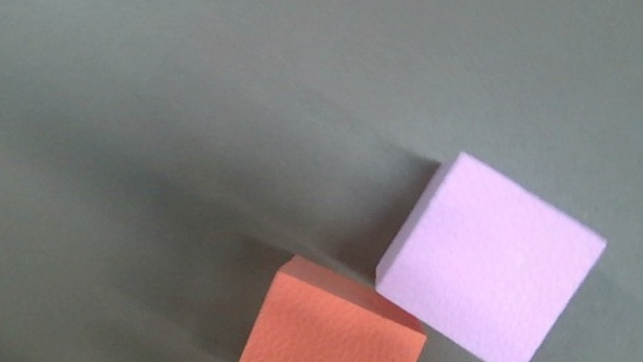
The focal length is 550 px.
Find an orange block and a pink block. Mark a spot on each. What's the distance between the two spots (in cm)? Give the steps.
Orange block: at (330, 354), depth ≈ 20.0 cm
Pink block: at (486, 263), depth ≈ 19.4 cm
Offset in the image plane ≈ 6.5 cm
Depth offset = 20.0 - 19.4 = 0.6 cm
Total distance = √(offset in the image plane² + depth offset²) = √(6.5² + 0.6²) = 6.5 cm
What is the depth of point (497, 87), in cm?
24.9
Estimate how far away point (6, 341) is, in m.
0.271
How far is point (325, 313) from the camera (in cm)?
20.0
